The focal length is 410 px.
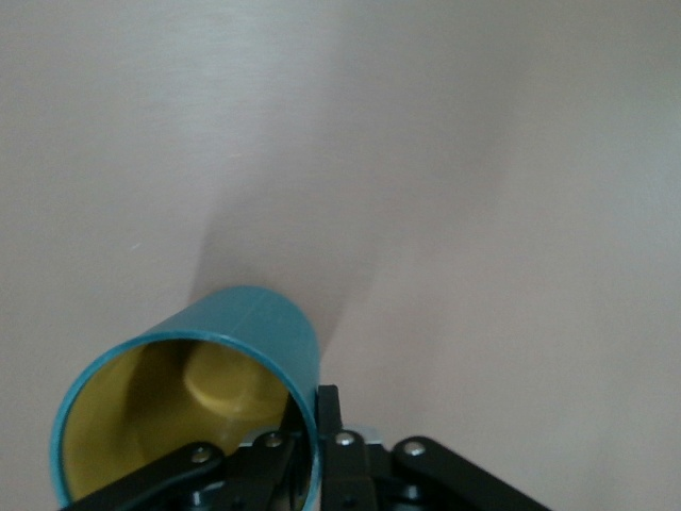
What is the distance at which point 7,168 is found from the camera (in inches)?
7.43

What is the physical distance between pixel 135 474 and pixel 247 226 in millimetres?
127

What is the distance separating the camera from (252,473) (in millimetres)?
99

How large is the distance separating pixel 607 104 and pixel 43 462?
13.96 inches

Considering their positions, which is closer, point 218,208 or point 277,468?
point 277,468

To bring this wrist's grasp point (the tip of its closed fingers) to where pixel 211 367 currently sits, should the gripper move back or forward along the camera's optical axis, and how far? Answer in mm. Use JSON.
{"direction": "forward", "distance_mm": 37}

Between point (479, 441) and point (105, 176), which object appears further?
point (479, 441)

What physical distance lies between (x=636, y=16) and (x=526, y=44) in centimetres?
6.7

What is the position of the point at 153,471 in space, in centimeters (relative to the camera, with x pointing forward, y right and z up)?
(10.3, -4.8, -5.4)

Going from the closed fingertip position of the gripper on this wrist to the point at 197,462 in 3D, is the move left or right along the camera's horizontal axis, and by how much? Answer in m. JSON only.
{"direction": "left", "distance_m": 0.027}

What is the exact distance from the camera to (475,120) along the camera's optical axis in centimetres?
21.9

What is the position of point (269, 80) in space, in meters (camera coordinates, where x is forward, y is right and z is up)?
(0.201, -0.036, 0.087)

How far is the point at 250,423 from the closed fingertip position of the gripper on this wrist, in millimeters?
53

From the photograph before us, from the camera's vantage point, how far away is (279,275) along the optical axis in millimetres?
213

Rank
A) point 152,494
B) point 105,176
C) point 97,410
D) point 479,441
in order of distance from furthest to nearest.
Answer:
point 479,441, point 105,176, point 97,410, point 152,494

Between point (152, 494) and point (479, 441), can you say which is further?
point (479, 441)

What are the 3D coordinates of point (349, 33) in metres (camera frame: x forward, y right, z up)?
(0.204, 0.003, 0.111)

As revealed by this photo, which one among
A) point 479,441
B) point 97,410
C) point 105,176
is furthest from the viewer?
point 479,441

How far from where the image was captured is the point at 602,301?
0.244m

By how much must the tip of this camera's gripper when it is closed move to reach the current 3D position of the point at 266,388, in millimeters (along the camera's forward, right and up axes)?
(40, -27, -5)

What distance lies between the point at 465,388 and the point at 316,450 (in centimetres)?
13.9

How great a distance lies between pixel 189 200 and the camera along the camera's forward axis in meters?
0.202

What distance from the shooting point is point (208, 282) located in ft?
0.682

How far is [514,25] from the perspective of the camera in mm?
216

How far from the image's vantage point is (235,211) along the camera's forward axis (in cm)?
20.6

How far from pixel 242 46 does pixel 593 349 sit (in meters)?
0.260

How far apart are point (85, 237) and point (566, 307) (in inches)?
10.33
